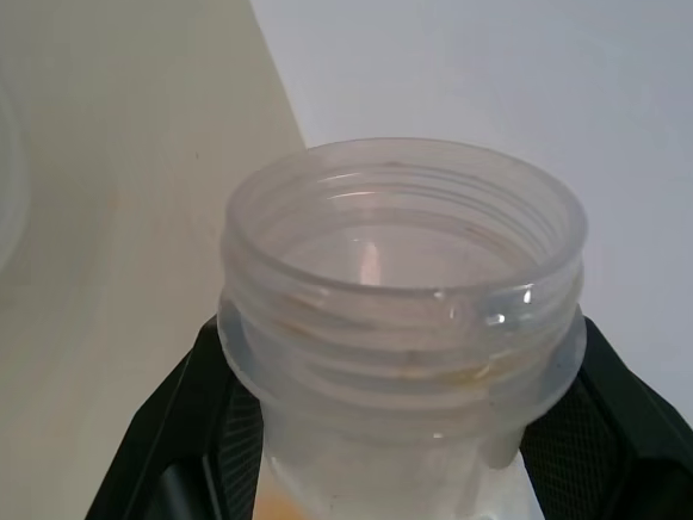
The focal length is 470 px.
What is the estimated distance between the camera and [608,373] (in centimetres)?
6.8

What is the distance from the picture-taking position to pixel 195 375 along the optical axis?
0.213 feet

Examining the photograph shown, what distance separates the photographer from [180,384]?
6.4 centimetres

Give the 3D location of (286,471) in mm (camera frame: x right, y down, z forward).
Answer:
(-11, 38, 83)

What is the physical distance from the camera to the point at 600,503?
64 millimetres

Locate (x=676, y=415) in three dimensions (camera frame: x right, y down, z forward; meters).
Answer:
(0.045, 0.021, 0.065)

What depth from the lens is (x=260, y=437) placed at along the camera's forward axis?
74 millimetres

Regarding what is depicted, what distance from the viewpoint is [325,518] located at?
0.305ft

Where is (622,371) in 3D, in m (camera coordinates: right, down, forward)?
(0.040, 0.016, 0.069)

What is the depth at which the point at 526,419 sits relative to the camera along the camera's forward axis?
2.71 inches

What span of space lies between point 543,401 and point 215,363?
4.8 cm

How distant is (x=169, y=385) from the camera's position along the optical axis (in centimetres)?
6.4

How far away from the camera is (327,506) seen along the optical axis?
3.49 inches
